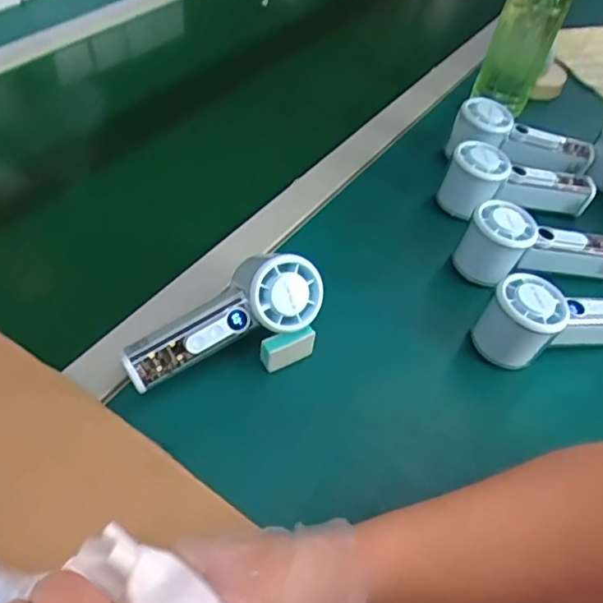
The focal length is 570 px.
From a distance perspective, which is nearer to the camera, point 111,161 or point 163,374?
point 163,374

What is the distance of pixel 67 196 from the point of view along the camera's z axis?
132.5cm

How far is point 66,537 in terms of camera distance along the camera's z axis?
0.36 metres

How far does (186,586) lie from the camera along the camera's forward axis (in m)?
0.26

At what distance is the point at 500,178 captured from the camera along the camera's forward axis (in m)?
0.54

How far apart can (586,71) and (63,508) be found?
2.790 feet

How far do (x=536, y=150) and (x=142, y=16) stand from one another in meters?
0.75

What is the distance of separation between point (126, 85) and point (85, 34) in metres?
0.20

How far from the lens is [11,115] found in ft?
3.85

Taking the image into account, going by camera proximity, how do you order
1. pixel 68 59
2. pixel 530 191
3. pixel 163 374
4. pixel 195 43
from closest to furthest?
pixel 163 374, pixel 530 191, pixel 68 59, pixel 195 43

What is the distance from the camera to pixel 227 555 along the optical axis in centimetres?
27.2

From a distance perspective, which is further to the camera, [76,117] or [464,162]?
[76,117]

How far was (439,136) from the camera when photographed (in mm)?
640

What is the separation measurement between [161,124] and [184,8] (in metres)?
0.25

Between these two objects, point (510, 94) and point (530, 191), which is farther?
point (510, 94)

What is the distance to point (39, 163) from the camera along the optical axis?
1.26 meters

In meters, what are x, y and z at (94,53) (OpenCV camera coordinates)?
(-0.351, -0.421, 0.967)

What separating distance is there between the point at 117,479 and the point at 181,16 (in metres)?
0.93

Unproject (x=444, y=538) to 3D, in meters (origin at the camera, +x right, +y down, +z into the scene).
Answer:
(0.073, 0.122, 0.295)

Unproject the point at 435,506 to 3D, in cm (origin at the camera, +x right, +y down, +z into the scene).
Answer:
(7.4, 11.3, 31.6)

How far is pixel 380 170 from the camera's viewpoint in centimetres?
56.5

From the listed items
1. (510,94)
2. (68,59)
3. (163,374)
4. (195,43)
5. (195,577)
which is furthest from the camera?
(195,43)

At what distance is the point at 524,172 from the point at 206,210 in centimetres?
92.5
